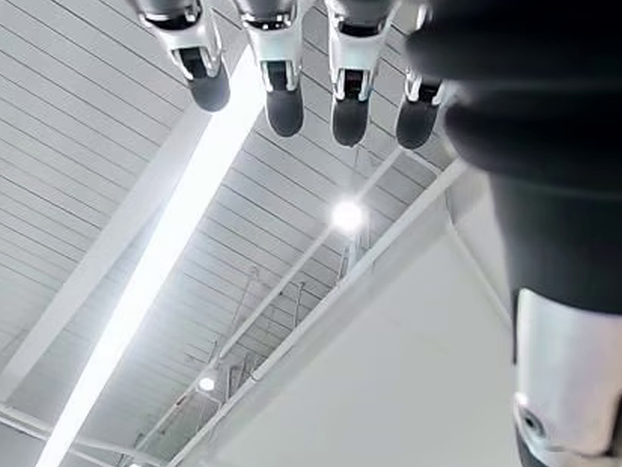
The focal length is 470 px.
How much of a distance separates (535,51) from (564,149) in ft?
0.038

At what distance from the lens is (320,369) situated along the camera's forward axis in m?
2.646

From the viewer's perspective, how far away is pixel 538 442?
8.4cm

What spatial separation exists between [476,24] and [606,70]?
0.052 ft

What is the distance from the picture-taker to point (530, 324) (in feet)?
0.253

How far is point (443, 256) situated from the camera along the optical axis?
6.999ft

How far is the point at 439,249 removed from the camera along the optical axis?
211.1 cm

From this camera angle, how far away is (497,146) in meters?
0.064

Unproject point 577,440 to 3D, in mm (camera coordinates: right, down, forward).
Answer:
(44, 35, 77)

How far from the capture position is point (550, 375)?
0.075 meters

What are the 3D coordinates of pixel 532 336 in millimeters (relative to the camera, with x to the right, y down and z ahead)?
(37, 17, 77)

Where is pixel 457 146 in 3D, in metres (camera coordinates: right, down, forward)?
(0.022, -0.013, 0.073)

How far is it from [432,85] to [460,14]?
0.319 ft

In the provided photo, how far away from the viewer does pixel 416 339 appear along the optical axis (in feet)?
7.975

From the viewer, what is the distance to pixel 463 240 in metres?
2.074

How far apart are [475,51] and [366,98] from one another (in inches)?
4.75
